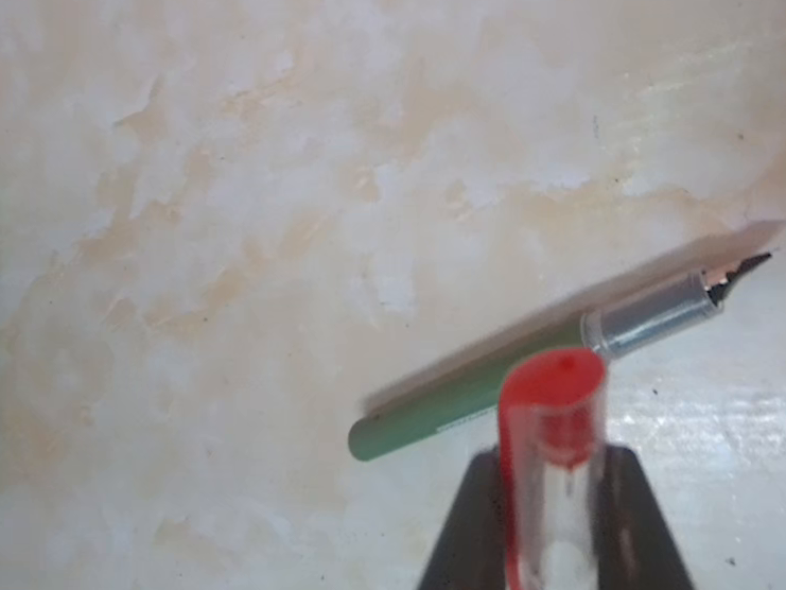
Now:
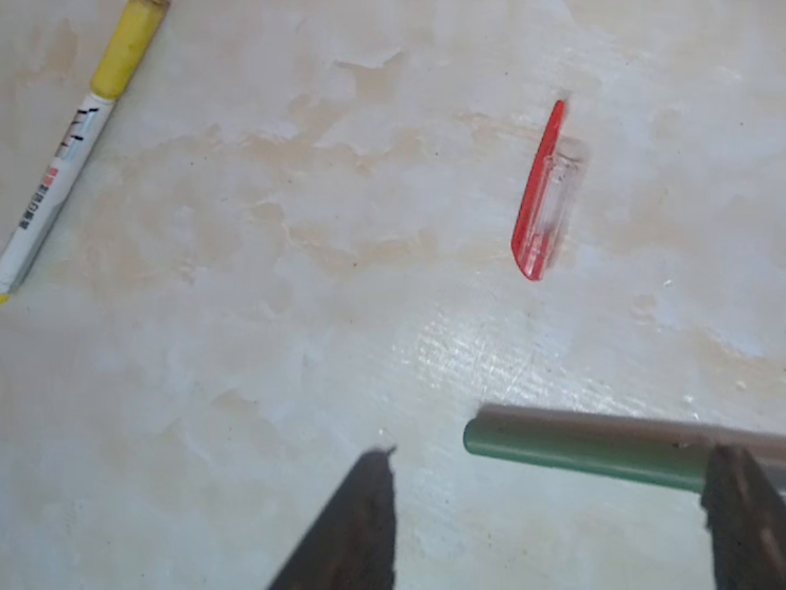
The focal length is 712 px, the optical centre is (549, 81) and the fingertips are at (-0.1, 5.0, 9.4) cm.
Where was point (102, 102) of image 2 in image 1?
out of view
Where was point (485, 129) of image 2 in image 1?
[250, 106]
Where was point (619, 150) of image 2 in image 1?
[363, 45]
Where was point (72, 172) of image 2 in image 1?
out of view
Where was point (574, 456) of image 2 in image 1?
[464, 401]
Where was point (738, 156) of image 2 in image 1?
out of view
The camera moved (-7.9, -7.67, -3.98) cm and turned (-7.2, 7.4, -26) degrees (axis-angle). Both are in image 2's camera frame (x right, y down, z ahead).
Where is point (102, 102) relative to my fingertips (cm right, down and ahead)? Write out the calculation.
In image 1: out of view, so can't triangulate
Estimated depth ≈ 26.6 cm
Right of the camera = (x − centre x) × depth / focal length = (102 − 549) × 26.6 / 712 = -16.7 cm
Down from the camera = (y − centre y) × depth / focal length = (102 − 81) × 26.6 / 712 = 0.8 cm
From the fingertips = (right, down, depth) − fingertips = (-16.7, 0.8, 26.6) − (-0.1, 5.0, 9.4) = (-16.6, -4.2, 17.2) cm
Would the fingertips close on that exact spot? no
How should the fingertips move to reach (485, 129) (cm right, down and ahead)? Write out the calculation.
In image 1: (250, 106)
Lens distortion: small
With the camera's turn undone = (250, 106) rotated by (7.2, -7.4, 26) degrees = (174, -149)
Disparity in x = 174 − 485 = -311 px
Pixels from centre = 174 − 549 = -375 px
Depth = (focal length × move right − pixels from centre × move ahead) / disparity = (712 × (-7.9) − (-375) × (-3.98)) / (-311) = (-5624.8 − 1492.5) / (-311) = -7117.3 / (-311) = 22.9 cm
Right of the camera = (x − centre x) × depth / focal length = (485 − 549) × 22.9 / 712 = -2.1 cm
Down from the camera = (y − centre y) × depth / focal length = (129 − 81) × 22.9 / 712 = 1.5 cm
From the fingertips = (right, down, depth) − fingertips = (-2.1, 1.5, 22.9) − (-0.1, 5.0, 9.4) = (-2.0, -3.5, 13.5) cm
Would the fingertips close on that exact spot? no
